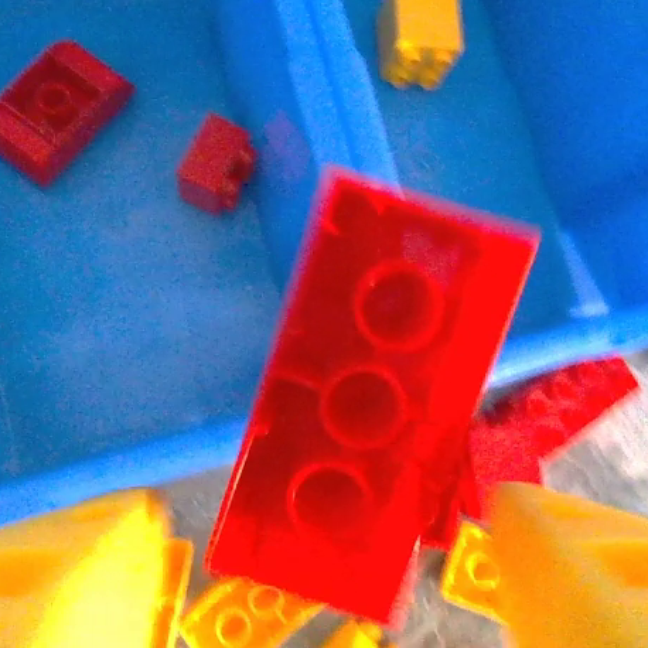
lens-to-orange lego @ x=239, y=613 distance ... 22 centimeters
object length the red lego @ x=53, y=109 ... 6 centimeters
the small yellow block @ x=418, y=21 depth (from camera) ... 26 centimeters
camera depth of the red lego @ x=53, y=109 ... 24 centimeters
